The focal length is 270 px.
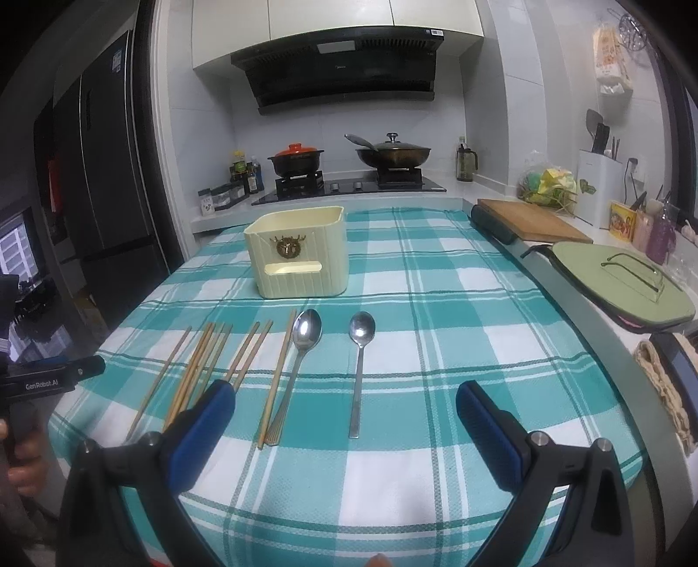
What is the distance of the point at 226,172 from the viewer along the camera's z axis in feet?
3.751

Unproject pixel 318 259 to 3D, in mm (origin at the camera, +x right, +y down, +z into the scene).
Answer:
(-40, -65, 411)

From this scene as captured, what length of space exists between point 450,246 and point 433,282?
180 millimetres

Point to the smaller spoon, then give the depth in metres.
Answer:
(361, 341), 0.345 metres

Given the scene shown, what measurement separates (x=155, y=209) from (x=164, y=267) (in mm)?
258

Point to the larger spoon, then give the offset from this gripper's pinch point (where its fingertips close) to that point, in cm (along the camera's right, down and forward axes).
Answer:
[305,336], offset (-5.2, 0.9, 21.6)

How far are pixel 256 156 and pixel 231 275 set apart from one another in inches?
41.55

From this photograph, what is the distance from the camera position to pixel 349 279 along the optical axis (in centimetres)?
49.2

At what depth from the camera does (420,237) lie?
0.642 metres

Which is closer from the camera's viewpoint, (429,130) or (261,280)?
(261,280)

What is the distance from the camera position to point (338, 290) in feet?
1.457

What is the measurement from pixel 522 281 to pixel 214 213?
1.059m

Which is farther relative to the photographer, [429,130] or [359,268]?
[429,130]

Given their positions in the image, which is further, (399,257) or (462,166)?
(462,166)

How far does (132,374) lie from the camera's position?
30.9cm

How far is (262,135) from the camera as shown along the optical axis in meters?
1.201

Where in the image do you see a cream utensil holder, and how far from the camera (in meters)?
(299, 253), 0.406 meters

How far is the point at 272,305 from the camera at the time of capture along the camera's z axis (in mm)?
440

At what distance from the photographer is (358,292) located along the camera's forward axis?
0.451 meters

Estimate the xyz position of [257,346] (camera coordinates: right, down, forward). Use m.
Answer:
(-0.119, 0.061, 0.351)
